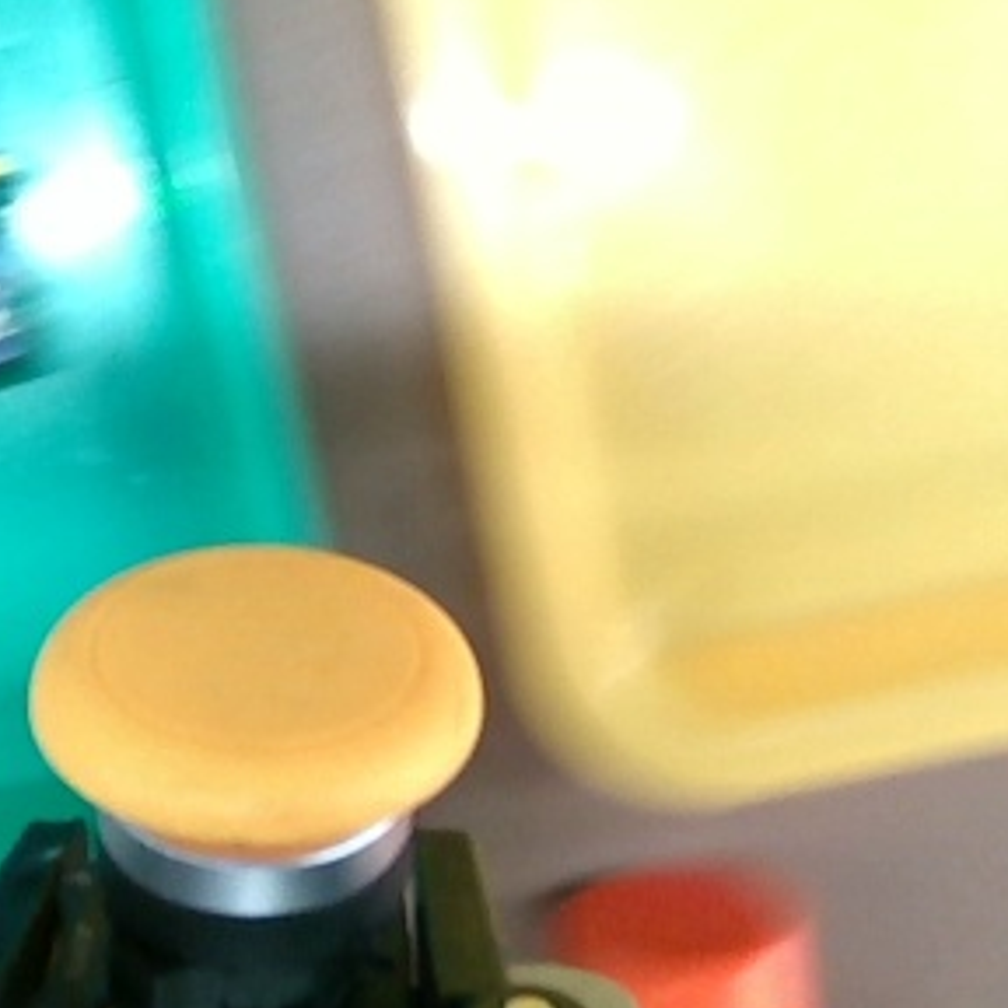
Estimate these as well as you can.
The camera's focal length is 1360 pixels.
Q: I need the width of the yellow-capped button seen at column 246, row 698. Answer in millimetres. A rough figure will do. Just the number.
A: 42
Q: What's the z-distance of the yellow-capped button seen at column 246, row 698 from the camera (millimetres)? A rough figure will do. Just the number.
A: 124
